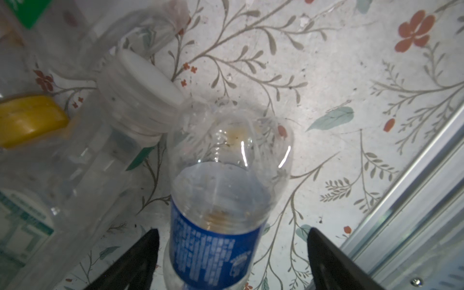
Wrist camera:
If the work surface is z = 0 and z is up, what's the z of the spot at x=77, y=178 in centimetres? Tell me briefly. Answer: Measured up from the work surface, the spot at x=77, y=178 is at 5.0 centimetres.
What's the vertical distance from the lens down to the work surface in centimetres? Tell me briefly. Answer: The lens's height over the work surface is 11.1 centimetres.
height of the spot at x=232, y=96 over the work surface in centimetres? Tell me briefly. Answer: The spot at x=232, y=96 is 0.0 centimetres above the work surface.
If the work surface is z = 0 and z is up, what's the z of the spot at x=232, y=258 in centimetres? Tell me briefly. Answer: The spot at x=232, y=258 is 5.9 centimetres above the work surface.
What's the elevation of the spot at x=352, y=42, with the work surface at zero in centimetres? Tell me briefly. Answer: Relative to the work surface, the height of the spot at x=352, y=42 is 0.0 centimetres.
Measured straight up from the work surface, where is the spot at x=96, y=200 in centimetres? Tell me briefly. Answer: The spot at x=96, y=200 is 4.8 centimetres above the work surface.
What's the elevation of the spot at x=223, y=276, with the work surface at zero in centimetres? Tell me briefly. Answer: Relative to the work surface, the height of the spot at x=223, y=276 is 6.1 centimetres.
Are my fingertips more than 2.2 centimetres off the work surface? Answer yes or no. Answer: Yes
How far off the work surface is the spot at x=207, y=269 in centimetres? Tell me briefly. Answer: Measured up from the work surface, the spot at x=207, y=269 is at 6.1 centimetres.
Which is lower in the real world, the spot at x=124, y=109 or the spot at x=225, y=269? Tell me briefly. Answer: The one that's lower is the spot at x=124, y=109.
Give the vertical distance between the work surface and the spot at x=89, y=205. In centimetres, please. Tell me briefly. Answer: Measured up from the work surface, the spot at x=89, y=205 is at 5.0 centimetres.
